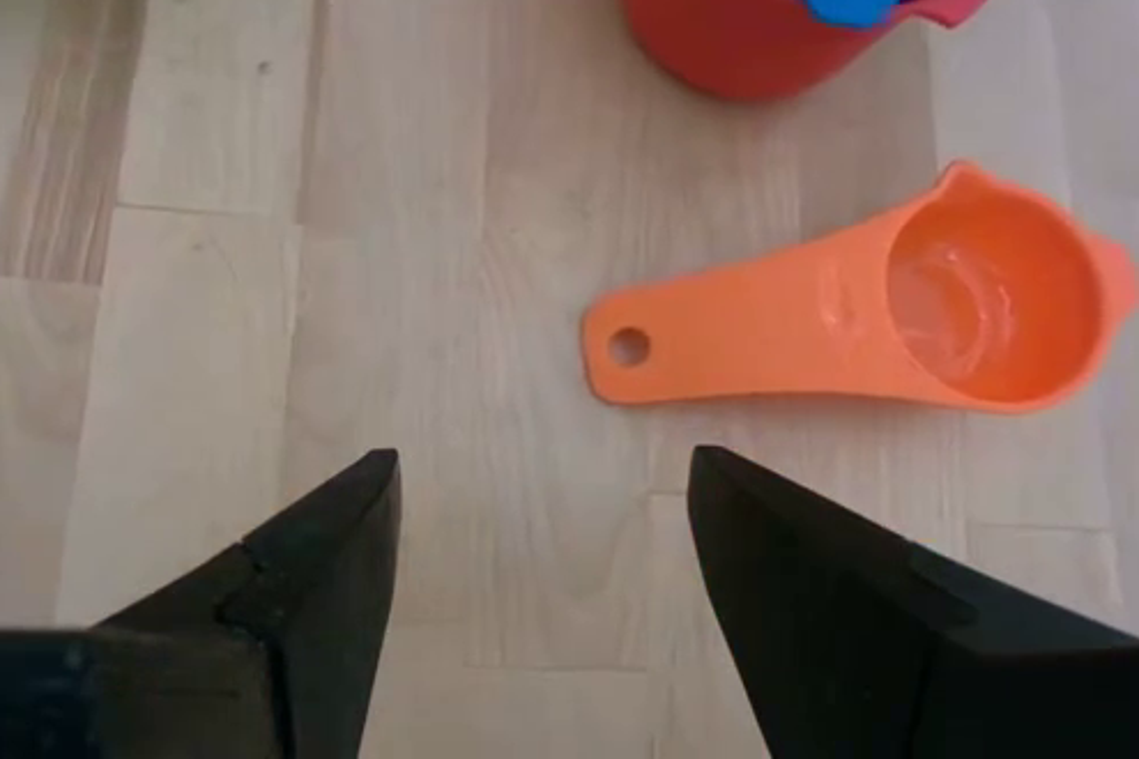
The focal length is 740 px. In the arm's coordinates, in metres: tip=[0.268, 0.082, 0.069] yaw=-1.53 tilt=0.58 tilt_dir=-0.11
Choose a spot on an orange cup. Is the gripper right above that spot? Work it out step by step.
Orange cup: at (882, 309)
Where the gripper would land: (483, 487)
Offset right in the image ≈ 0.095 m
Offset up in the image ≈ 0.043 m
Image right, in the arm's axes = (cos(yaw), sin(yaw)) = (cos(-1.53), sin(-1.53)) = (0.041, -0.999)
Image up, in the arm's axes = (-sin(yaw), cos(yaw)) = (0.999, 0.041)
Move = offset right × image right + offset up × image up = 0.095 × (0.041, -0.999) + 0.043 × (0.999, 0.041) = (0.047, -0.093) m
Goal = tip + move = (0.268, 0.082) + (0.047, -0.093) = (0.315, -0.011) m
Distance to move = √(0.047² + (-0.093)²) = 0.104 m
Lined up (within 0.02 m)? 0.104 ≥ 0.02, so no
